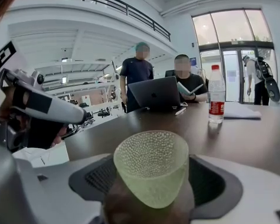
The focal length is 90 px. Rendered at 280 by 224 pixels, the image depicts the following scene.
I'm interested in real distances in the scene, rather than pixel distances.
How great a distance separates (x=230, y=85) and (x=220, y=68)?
821 millimetres

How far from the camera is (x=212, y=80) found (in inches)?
9.86

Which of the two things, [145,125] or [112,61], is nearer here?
[145,125]

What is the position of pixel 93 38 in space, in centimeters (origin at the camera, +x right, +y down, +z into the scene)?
(-136.0, -201.7, 194.9)

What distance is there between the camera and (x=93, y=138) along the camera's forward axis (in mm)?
359

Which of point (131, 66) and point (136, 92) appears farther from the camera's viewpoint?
point (131, 66)

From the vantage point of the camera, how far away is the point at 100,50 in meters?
2.79

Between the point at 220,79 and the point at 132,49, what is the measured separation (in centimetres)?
376.6

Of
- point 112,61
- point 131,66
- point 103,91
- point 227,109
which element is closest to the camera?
point 227,109

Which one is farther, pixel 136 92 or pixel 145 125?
pixel 136 92

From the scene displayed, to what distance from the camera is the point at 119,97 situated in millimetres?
1852

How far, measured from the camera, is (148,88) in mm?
515

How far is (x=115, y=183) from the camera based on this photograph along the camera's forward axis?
150mm

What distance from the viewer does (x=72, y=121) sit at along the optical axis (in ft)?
0.34

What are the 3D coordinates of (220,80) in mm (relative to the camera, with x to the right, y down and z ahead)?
(277, -111, 227)

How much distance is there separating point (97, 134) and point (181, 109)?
491 mm

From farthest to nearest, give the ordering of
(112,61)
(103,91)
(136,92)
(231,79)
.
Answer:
(103,91) > (231,79) > (112,61) > (136,92)

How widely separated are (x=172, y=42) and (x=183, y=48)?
0.71m

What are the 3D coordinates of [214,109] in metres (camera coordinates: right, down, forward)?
(0.272, -0.008, 0.261)

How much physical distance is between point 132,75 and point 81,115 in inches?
45.16

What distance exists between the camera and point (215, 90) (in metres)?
0.24

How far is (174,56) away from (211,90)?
4.33 m

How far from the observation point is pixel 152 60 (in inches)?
174.69
